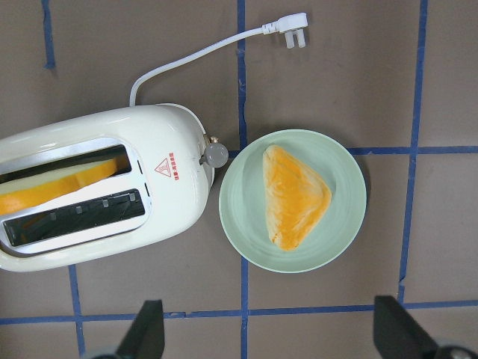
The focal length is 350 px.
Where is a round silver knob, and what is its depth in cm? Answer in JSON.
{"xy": [216, 154], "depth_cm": 32.9}
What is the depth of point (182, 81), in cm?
44.5
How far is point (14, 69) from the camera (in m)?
0.433
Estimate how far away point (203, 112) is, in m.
0.455
